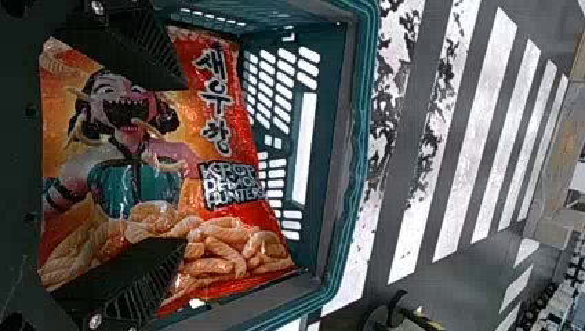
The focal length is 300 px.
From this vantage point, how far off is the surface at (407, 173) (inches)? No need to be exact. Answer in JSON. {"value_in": 82}
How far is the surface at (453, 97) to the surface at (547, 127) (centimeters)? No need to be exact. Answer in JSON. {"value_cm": 328}
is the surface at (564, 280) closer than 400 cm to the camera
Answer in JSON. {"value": false}
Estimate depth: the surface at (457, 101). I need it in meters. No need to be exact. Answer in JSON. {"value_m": 2.30}
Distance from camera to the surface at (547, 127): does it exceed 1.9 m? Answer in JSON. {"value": true}
